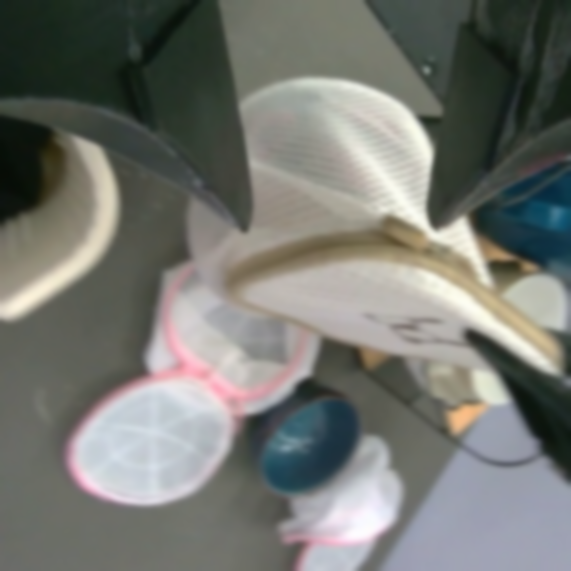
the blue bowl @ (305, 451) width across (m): 0.134
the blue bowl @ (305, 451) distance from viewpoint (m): 0.602
